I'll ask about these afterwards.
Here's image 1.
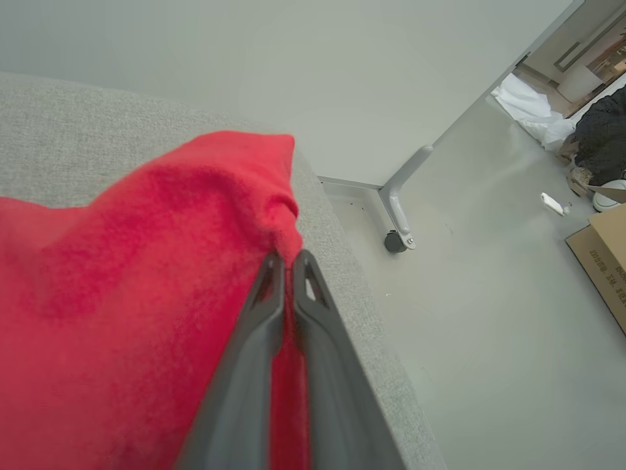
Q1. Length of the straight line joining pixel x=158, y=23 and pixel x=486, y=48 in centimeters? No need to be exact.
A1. approx 59 cm

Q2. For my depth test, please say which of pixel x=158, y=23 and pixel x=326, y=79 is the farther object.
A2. It would be pixel x=326, y=79.

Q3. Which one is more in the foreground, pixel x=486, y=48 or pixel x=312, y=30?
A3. Pixel x=312, y=30, it seems.

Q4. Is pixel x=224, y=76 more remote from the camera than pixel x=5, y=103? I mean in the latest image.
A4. Yes.

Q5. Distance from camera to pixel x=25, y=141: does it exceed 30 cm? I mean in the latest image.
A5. No.

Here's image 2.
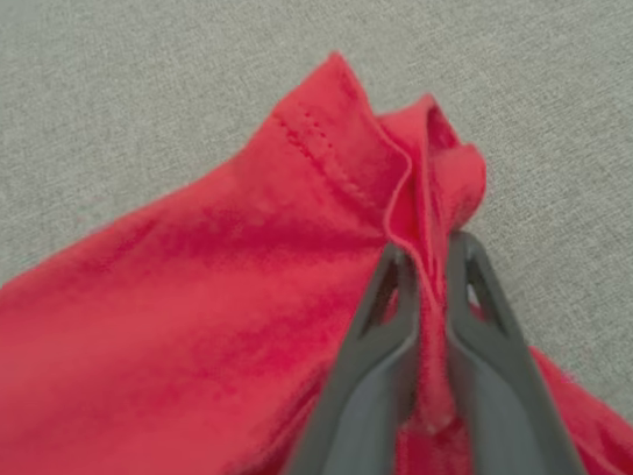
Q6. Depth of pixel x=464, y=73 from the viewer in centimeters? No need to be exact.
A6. Approximately 23 cm.

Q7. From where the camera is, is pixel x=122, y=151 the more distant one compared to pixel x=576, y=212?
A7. Yes.

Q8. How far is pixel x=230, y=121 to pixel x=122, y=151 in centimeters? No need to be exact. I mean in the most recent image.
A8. My estimate is 5 cm.

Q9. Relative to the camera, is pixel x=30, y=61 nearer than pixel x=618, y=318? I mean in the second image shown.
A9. No.

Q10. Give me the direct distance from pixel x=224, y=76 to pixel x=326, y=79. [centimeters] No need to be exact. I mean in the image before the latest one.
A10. About 19 cm, straight-line.

